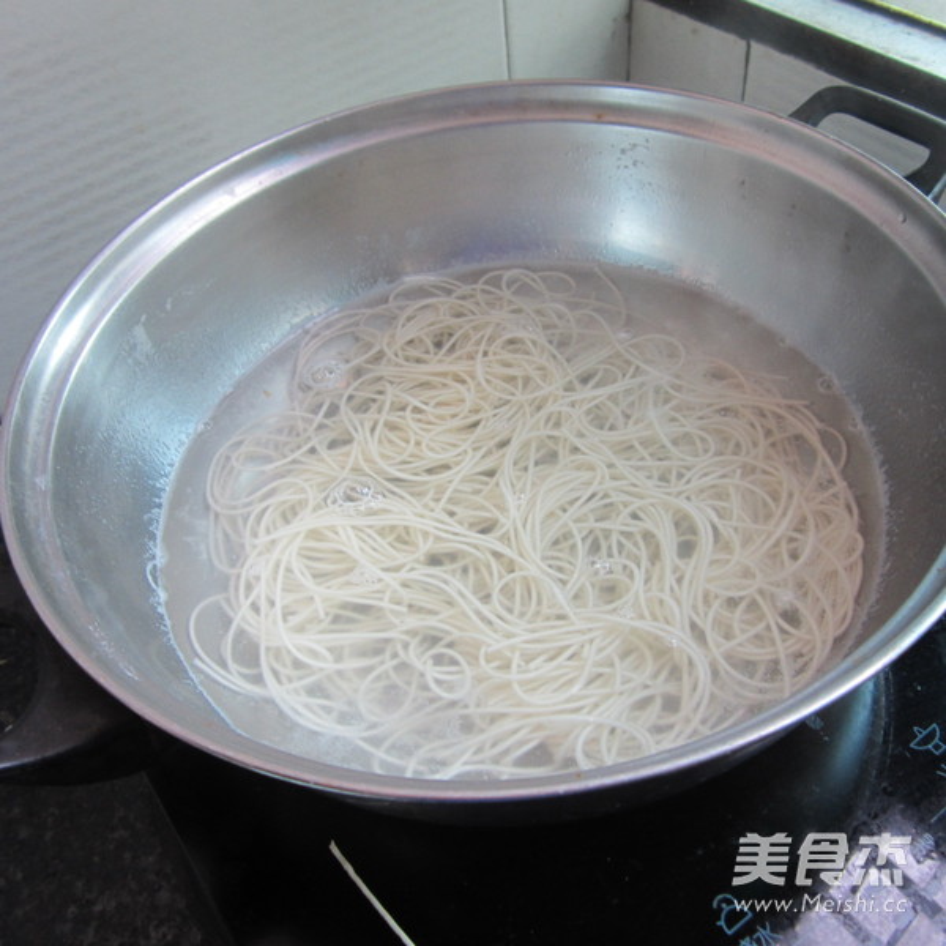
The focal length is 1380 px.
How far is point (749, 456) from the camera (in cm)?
46.4
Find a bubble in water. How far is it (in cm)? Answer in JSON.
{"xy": [355, 495], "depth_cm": 47.3}
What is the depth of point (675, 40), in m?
0.56
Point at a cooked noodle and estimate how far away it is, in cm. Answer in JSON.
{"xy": [522, 535], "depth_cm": 44.8}
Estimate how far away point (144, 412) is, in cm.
47.2
